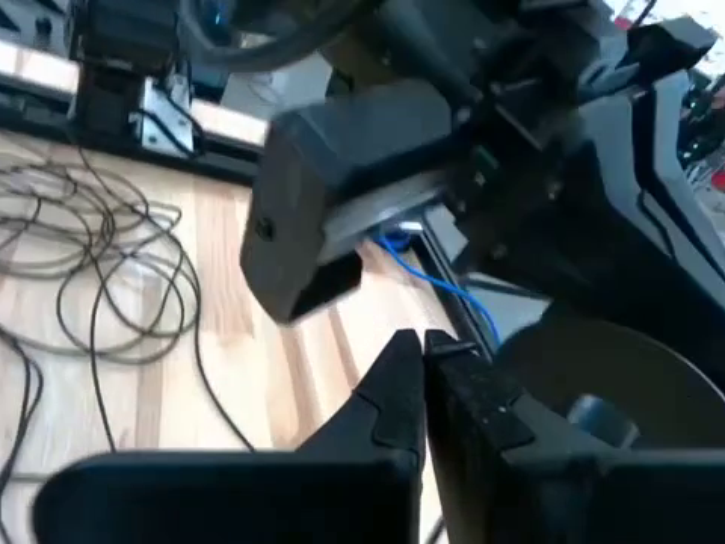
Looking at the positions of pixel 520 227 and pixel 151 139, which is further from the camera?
pixel 151 139

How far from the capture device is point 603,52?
12.1 cm

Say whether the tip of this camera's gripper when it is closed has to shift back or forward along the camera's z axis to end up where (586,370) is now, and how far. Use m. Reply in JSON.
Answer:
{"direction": "forward", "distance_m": 0.020}

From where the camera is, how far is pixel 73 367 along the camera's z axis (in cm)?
31.5

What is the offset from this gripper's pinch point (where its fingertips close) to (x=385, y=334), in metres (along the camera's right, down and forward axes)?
(0.011, 0.044, 0.369)

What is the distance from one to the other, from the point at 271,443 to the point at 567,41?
30.4cm

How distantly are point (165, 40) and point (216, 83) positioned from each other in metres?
2.237

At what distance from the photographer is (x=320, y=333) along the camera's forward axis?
44.0 cm

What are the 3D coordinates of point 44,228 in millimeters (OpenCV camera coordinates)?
(-251, -34, 385)

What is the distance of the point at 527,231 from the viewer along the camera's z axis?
0.131 meters

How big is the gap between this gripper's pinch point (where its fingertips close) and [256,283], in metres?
0.040

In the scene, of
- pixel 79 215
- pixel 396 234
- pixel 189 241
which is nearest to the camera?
pixel 79 215

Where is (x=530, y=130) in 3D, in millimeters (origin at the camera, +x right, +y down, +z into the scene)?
(39, -32, 110)

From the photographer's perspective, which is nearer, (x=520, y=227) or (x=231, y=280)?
(x=520, y=227)

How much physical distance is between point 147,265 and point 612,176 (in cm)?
37.7

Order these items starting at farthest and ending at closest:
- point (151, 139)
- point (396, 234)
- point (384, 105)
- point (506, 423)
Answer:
point (396, 234) > point (151, 139) > point (384, 105) > point (506, 423)

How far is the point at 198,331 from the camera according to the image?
1.244ft

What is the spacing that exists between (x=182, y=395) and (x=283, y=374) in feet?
0.263

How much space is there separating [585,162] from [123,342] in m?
0.329

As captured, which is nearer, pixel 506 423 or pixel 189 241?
pixel 506 423

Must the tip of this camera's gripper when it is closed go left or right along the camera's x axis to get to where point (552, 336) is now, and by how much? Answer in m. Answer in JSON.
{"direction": "right", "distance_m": 0.040}

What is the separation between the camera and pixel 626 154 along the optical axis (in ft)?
0.395

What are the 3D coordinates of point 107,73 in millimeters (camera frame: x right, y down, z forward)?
(-237, -185, 451)

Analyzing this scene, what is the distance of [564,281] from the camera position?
0.135m

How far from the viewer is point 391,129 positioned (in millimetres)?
84

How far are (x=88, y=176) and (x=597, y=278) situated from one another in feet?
1.513

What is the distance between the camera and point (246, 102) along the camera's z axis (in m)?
2.626
